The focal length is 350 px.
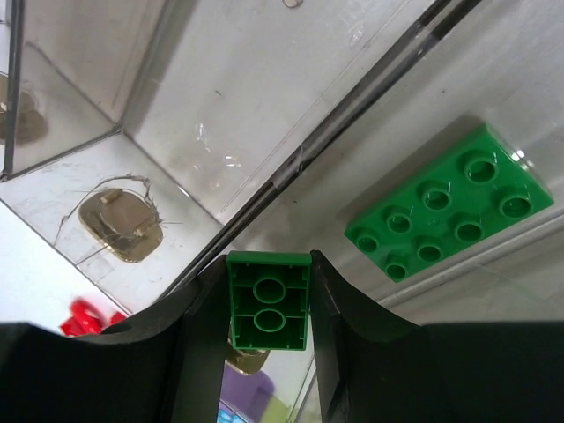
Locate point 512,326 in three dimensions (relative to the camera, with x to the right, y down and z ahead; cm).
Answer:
(2.2, 1.1, 3.3)

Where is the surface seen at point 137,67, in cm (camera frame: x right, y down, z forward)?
(-6.7, -6.7, 15.7)

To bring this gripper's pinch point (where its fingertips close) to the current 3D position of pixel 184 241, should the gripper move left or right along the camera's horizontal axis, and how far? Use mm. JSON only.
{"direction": "left", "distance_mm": 55}

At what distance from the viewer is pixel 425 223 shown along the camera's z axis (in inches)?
5.04

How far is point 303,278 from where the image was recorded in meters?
0.14

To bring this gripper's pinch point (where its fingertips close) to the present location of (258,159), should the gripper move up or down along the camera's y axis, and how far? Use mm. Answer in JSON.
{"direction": "up", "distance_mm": 44}

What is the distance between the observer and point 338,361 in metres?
0.07

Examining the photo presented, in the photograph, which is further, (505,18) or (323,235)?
(323,235)

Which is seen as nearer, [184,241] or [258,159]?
[258,159]

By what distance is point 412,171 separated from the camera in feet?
0.42

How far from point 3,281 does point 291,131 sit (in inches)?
16.32

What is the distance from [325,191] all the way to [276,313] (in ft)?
0.18

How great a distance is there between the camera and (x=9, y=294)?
0.40 m

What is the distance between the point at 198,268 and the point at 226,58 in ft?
0.42

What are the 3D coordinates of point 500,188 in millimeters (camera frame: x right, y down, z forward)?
(70, -8, 112)

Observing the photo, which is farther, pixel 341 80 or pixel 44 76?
pixel 44 76

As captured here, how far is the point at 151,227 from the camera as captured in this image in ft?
0.53

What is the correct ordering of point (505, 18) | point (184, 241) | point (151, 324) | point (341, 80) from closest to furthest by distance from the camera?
point (151, 324) < point (505, 18) < point (341, 80) < point (184, 241)

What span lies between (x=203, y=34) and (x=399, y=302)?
0.14 meters

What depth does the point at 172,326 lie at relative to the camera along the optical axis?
0.238 ft

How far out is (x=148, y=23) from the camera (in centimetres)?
14.3

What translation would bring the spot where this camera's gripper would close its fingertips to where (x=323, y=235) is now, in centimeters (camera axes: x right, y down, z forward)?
(2.4, -0.9, 1.3)

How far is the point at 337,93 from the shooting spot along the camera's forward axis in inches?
4.95

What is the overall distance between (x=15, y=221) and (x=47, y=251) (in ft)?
0.12

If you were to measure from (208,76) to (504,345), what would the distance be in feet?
0.46

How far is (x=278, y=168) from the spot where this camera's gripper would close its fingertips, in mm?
39

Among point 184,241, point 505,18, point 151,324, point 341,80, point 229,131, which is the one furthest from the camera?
point 184,241
